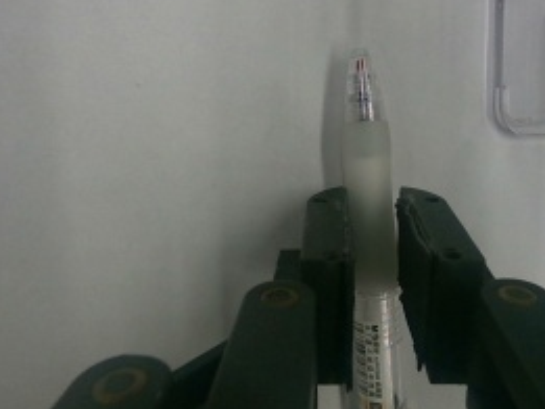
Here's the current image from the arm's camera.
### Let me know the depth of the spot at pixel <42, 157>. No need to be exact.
96 mm

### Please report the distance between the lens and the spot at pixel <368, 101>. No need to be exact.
91 mm

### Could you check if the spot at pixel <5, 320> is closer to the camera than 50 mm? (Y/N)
N

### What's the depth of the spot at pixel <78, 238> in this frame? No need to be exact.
100 mm

